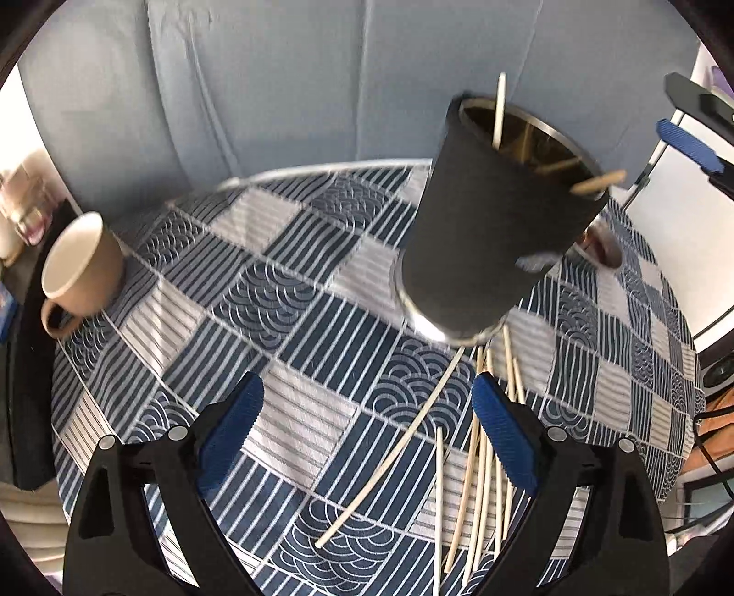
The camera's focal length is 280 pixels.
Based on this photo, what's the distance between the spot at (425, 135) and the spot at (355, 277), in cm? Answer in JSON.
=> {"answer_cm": 21.3}
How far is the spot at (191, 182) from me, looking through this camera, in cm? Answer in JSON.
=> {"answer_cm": 27.0}
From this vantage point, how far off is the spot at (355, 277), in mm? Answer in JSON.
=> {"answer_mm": 250}
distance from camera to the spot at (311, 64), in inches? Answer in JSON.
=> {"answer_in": 7.7}
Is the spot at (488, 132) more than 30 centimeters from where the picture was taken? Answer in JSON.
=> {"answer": false}
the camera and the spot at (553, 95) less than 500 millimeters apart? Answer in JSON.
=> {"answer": true}
